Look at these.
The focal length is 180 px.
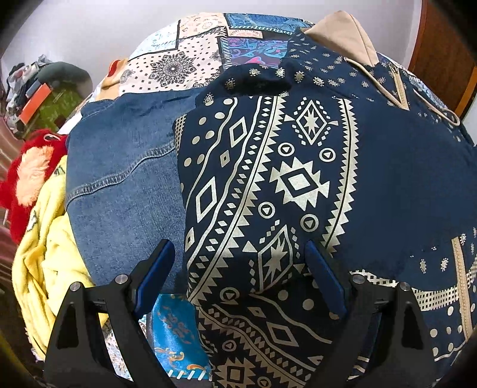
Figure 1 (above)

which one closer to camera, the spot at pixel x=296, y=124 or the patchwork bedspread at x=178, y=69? Pretty sure it's the spot at pixel x=296, y=124.
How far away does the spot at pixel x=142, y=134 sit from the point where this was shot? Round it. Roughly 20 cm from the viewpoint.
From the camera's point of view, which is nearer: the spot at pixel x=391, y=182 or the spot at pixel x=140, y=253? The spot at pixel x=391, y=182 is the nearer one.
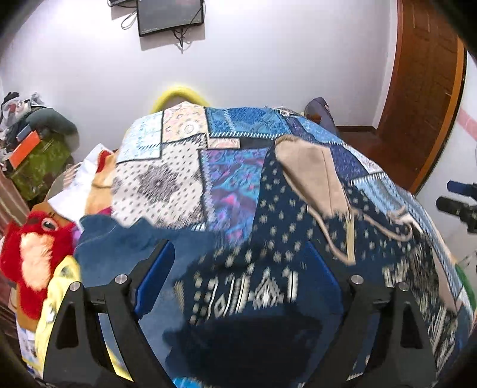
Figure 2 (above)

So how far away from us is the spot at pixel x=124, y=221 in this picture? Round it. I'd say 34 cm.
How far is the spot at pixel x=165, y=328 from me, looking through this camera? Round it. Roughly 19 cm from the viewpoint.
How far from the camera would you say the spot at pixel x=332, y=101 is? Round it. Close to 139 cm.
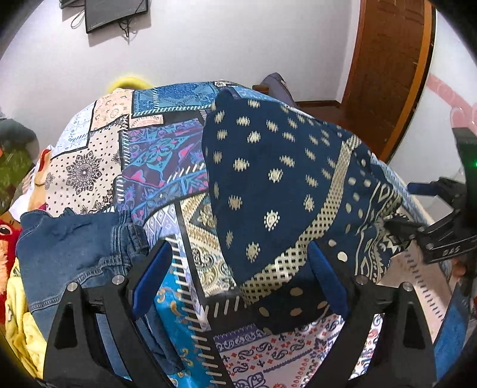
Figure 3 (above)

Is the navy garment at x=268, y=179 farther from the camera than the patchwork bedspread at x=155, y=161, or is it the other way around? The patchwork bedspread, it's more distant.
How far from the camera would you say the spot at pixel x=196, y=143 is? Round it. 29 cm or so.
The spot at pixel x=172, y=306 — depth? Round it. Depth: 14 cm.
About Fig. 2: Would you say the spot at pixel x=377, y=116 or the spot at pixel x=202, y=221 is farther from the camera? The spot at pixel x=377, y=116.
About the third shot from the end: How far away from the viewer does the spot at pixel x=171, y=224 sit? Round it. The depth is 14 cm.
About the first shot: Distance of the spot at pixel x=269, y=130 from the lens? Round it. Roughly 13 cm from the viewpoint.
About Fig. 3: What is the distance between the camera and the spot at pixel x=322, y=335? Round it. Roughly 12 cm.
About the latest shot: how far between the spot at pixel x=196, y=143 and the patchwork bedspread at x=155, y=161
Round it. Straight line: 8 cm.
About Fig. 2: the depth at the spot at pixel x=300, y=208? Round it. 28 cm.
